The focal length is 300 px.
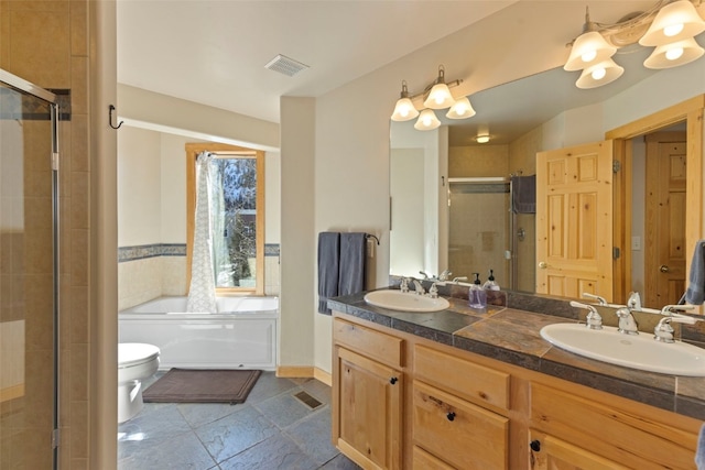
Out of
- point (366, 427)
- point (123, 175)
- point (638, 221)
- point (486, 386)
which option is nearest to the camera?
point (486, 386)

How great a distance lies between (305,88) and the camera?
244cm

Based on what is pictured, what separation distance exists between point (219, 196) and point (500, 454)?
3579mm

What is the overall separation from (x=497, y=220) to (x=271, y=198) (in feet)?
8.90

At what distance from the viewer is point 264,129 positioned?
3.18m

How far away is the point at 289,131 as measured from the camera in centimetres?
259

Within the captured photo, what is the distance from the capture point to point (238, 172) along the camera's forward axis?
12.1 ft

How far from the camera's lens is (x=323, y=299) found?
2406 mm

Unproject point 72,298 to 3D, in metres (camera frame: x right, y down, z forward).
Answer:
(-0.97, 0.22, 1.04)

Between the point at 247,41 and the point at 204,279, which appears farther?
the point at 204,279

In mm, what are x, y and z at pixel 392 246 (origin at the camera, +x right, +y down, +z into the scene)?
(282, 77, 2111)

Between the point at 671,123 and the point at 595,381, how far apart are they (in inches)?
40.2

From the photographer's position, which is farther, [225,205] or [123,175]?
[225,205]

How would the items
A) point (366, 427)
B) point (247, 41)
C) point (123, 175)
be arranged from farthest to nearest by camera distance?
point (123, 175) → point (247, 41) → point (366, 427)

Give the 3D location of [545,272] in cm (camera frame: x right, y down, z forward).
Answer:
(94, 18, 147)

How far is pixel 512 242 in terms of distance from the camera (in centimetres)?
158

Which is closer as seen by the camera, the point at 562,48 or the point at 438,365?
the point at 438,365

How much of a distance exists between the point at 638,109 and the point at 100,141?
206cm

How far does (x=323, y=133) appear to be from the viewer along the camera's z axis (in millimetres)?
2516

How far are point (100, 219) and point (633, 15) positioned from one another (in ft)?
7.25

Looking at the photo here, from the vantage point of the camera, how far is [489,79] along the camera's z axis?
64.7 inches

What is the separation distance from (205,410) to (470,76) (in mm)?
2789

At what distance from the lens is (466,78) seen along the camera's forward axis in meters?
1.73
